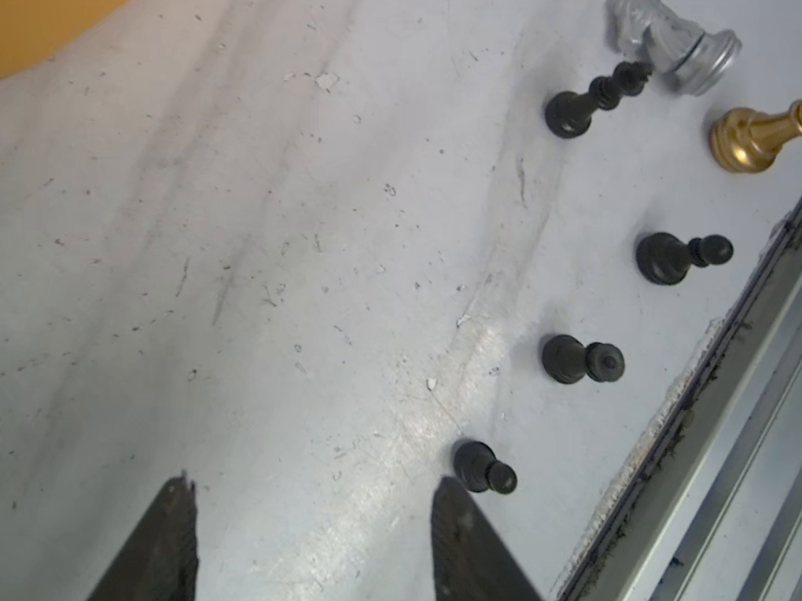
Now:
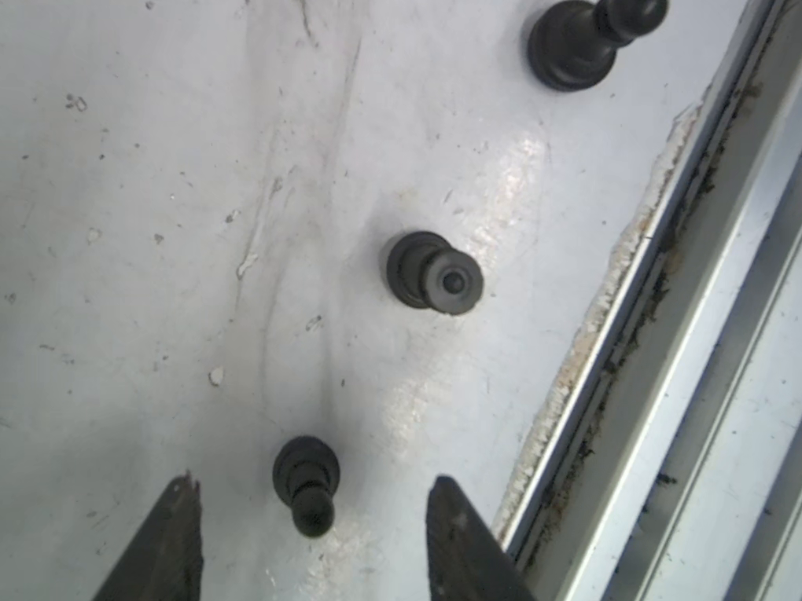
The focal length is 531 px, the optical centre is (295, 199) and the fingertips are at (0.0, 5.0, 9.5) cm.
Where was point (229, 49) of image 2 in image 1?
[479, 191]
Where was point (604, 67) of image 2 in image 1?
[680, 276]
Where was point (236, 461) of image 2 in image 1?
[430, 443]
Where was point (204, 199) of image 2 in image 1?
[448, 272]
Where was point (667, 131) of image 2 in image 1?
[705, 327]
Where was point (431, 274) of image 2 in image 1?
[595, 354]
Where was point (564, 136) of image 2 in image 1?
[650, 309]
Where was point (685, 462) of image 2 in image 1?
[690, 552]
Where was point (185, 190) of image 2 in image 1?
[438, 262]
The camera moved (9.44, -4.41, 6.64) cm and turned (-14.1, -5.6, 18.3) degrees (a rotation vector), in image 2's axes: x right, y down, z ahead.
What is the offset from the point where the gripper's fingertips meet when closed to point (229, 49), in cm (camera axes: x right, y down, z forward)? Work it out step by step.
In image 1: (479, 191)
Lens distortion: small
With the camera's turn undone = (479, 191) rotated by (14.1, 5.6, -18.3) degrees = (515, -17)
Parallax in x = 515 - 229 = 286 px
Pixels from centre = 515 - 295 = 220 px
Depth = (focal length × move right - pixels from centre × move ahead) / parallax = (531 × 9.44 - 220 × 6.64) / 286 = (5012.64 - 1460.8) / 286 = 3551.84 / 286 = 12.4 cm
Right of the camera ≈ -1.5 cm
Down from the camera ≈ -3.3 cm
From the fingertips = (right, down, depth) - fingertips = (-1.5, -3.3, 12.4) - (0.0, 5.0, 9.5) = (-1.5, -8.3, 2.9) cm
Is that point where the fingertips would close? no
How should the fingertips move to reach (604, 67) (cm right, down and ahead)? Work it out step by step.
In image 1: (680, 276)
Lens distortion: small
With the camera's turn undone = (680, 276) rotated by (14.1, 5.6, -18.3) degrees = (759, 0)
Parallax in x = 759 - 604 = 155 px
Pixels from centre = 759 - 295 = 464 px
Depth = (focal length × move right - pixels from centre × move ahead) / parallax = (531 × 9.44 - 464 × 6.64) / 155 = (5012.64 - 3080.96) / 155 = 1931.68 / 155 = 12.5 cm
Right of the camera ≈ 7.2 cm
Down from the camera ≈ -2.9 cm
From the fingertips = (right, down, depth) - fingertips = (7.2, -2.9, 12.5) - (0.0, 5.0, 9.5) = (7.2, -7.9, 3.0) cm
Is that point where the fingertips would close? no
